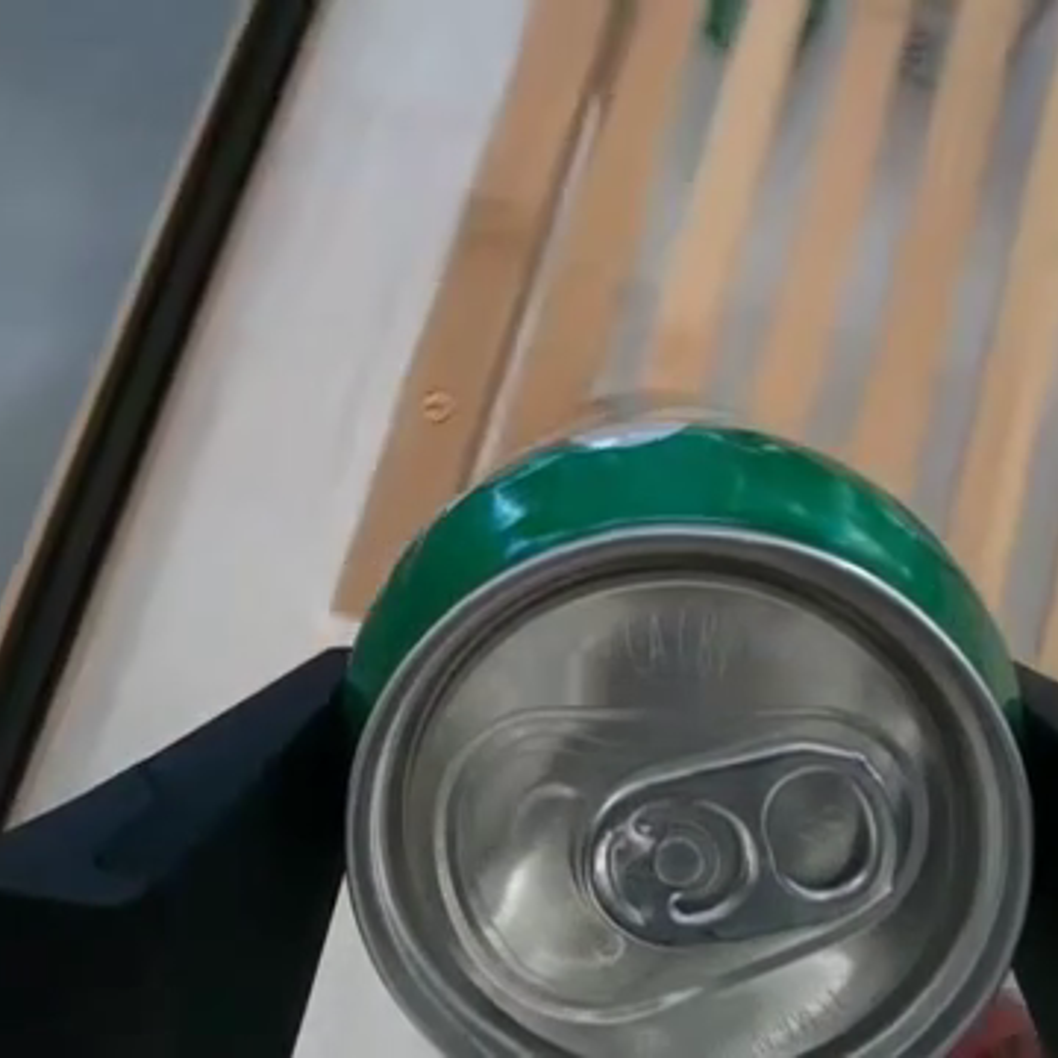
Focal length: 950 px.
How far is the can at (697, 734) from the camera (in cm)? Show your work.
Real span ≈ 5.4 cm
Edge pixels: (365, 734), (1012, 734)
Span in the image = 1012 - 365 = 647 px
Depth = focal length · real span / span in the image = 950 · 5.4 / 647 = 7.9 cm
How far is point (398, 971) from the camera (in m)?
0.08
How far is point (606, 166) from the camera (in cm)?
25.1
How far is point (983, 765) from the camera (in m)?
0.08
